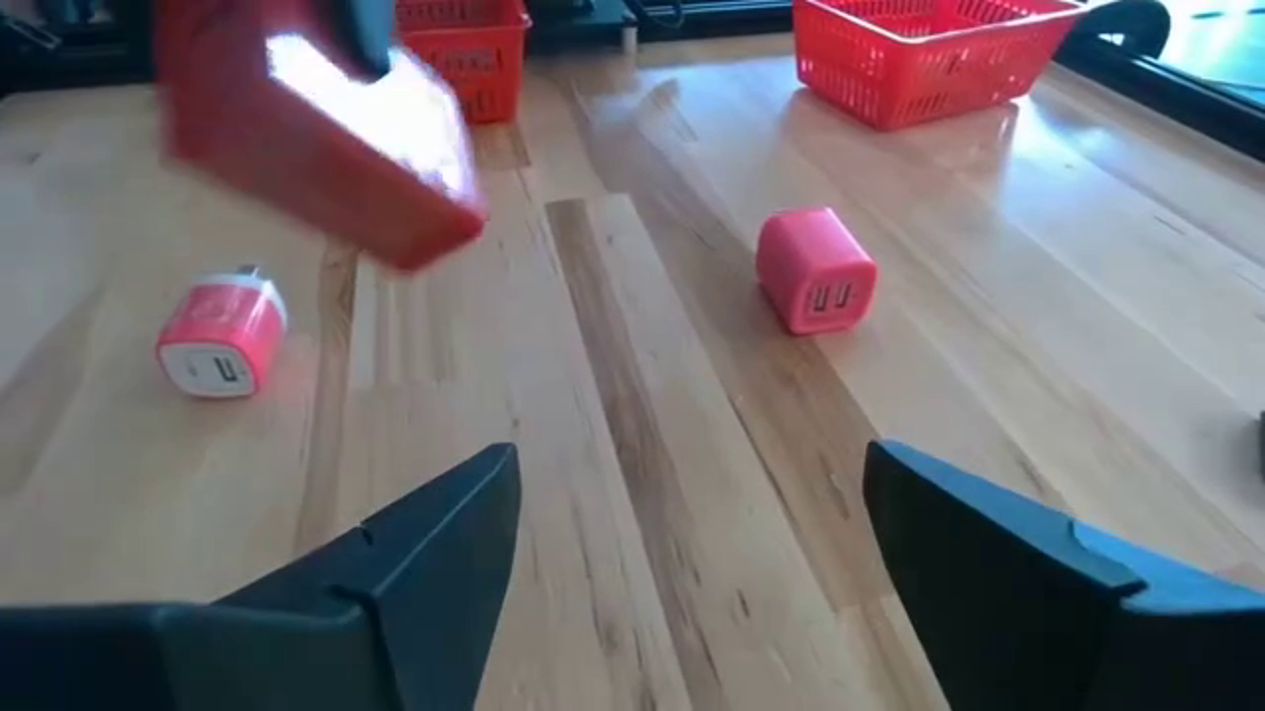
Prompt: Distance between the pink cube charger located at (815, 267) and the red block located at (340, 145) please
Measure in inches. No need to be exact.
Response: 7 in

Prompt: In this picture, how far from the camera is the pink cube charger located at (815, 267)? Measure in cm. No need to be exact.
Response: 23 cm

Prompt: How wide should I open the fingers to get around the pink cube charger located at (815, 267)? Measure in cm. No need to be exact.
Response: 5 cm

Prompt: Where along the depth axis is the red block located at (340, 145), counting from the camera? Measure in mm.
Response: 112 mm

